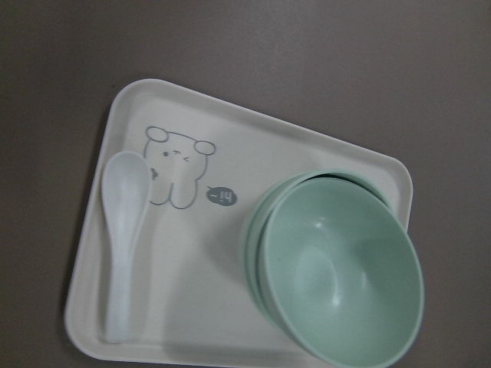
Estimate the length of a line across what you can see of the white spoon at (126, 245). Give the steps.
Physical size ≈ 14.9 cm
Endpoints: (126, 151), (126, 340)
Size in the image = 340 - 151 = 189 px
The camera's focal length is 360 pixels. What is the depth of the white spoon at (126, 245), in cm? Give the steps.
Depth = focal length · physical size / size in the image = 360 · 14.9 / 189 = 28.4 cm
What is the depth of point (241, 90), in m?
0.326
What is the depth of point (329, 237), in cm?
32.5
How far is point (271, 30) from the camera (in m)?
0.338
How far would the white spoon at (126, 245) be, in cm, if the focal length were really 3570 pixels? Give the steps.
Depth = focal length · physical size / size in the image = 3570 · 14.9 / 189 = 281.4 cm
